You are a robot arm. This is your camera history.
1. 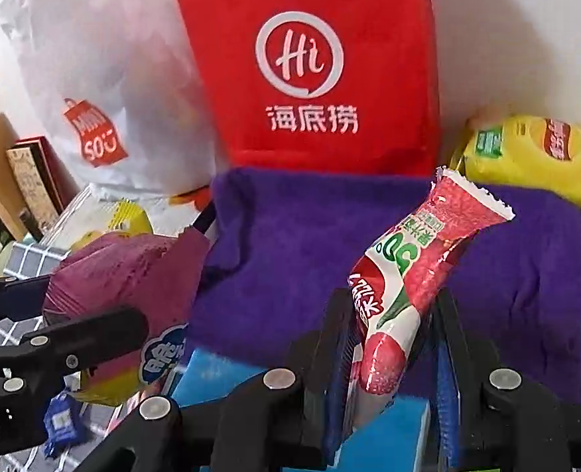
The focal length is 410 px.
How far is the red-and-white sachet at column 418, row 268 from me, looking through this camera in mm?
98 millimetres

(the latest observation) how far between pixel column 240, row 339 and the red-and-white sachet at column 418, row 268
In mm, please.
247 millimetres

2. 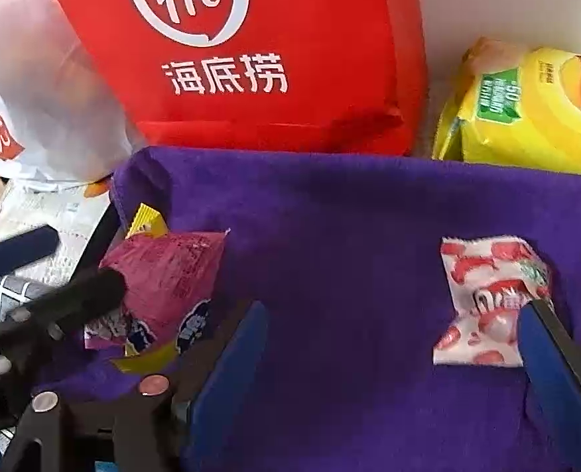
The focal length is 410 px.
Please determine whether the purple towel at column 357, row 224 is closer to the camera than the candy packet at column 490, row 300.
no

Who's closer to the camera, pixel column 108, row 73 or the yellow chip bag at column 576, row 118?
the yellow chip bag at column 576, row 118

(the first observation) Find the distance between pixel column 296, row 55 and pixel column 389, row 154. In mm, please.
126 millimetres

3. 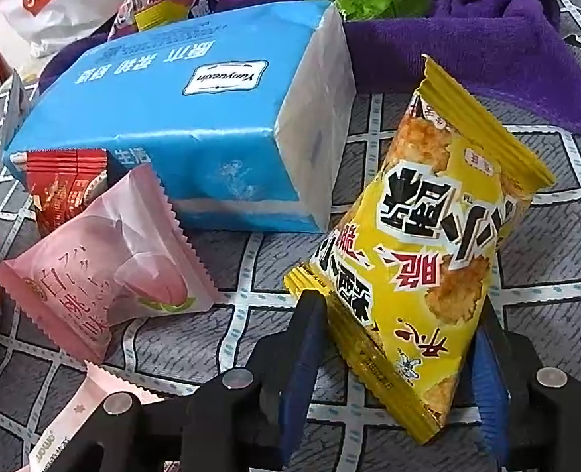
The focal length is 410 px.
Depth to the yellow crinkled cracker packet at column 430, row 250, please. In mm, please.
84 millimetres

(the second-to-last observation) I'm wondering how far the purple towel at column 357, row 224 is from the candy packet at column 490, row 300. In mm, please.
96 millimetres

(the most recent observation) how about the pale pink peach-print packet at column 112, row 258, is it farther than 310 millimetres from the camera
no

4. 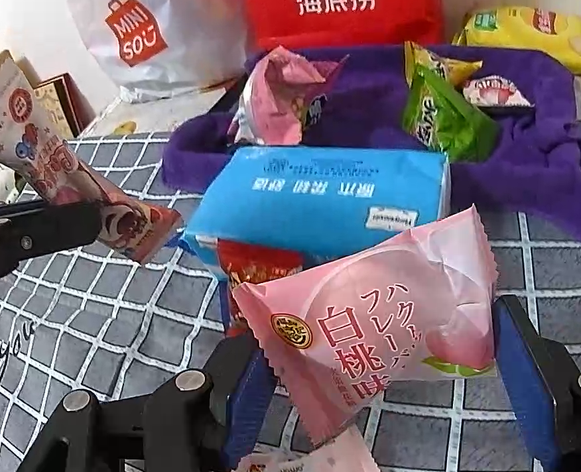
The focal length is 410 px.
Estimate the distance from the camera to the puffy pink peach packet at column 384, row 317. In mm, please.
95 millimetres

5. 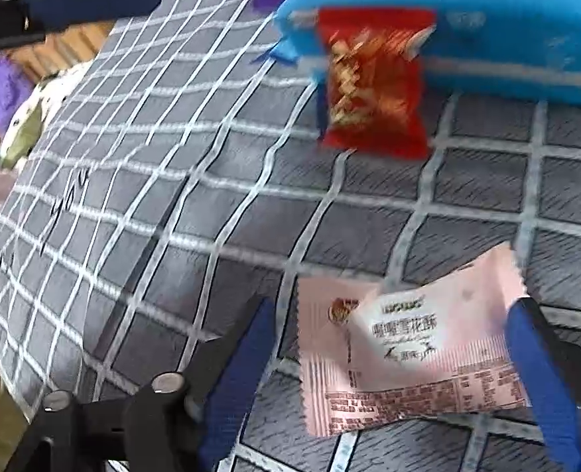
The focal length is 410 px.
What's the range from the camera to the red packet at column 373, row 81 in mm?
156 millimetres

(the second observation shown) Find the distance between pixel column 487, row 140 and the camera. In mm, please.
215 millimetres

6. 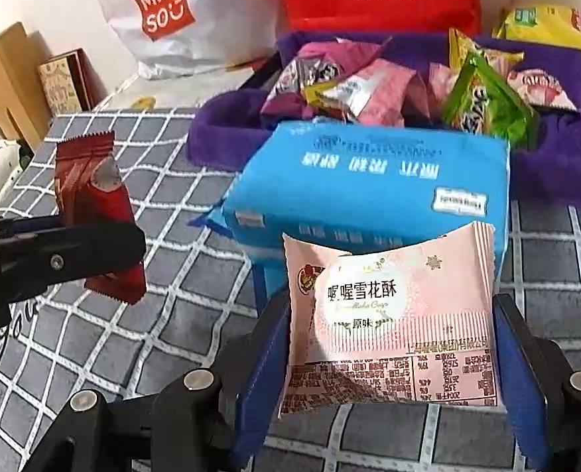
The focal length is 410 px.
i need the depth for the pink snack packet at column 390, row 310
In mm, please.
102 millimetres

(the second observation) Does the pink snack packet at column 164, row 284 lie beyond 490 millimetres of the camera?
no

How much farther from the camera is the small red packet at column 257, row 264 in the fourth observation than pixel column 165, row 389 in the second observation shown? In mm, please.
147 millimetres

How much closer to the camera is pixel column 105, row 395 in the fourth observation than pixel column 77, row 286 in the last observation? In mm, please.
47 millimetres

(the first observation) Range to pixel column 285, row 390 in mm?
77 millimetres

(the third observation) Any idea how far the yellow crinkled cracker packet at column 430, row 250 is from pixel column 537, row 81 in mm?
118 millimetres

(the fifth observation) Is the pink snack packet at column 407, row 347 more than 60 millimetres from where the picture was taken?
yes

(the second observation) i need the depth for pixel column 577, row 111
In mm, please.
198 millimetres

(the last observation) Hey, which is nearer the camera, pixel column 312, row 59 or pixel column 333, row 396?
pixel column 333, row 396

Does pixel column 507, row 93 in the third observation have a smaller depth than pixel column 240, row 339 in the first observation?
yes

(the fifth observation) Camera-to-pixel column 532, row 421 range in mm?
99 millimetres

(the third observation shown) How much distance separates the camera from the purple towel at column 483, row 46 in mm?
147 millimetres

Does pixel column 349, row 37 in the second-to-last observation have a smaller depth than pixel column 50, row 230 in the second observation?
yes

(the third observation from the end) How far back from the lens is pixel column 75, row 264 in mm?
355 millimetres

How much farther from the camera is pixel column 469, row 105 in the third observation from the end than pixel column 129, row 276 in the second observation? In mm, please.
74 millimetres

